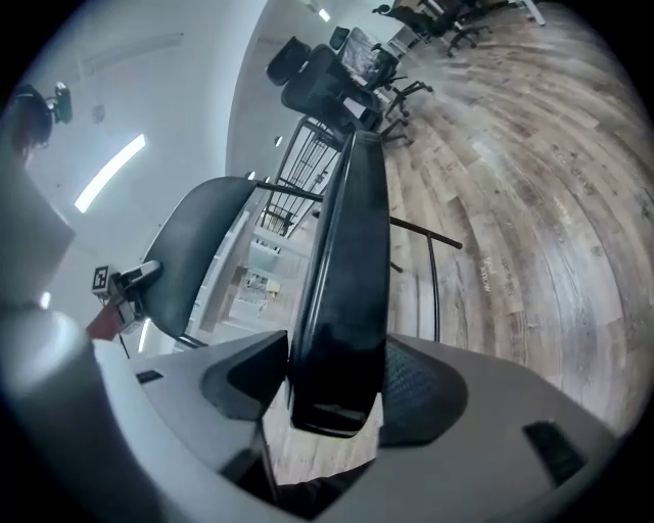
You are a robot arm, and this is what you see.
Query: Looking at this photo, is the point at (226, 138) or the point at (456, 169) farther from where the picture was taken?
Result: Looks like the point at (226, 138).
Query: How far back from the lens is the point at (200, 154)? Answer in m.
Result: It's 2.525 metres away.
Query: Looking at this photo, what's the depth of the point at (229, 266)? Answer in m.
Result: It's roughly 0.618 metres from the lens.
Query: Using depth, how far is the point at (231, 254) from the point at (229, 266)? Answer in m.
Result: It's about 0.052 metres.
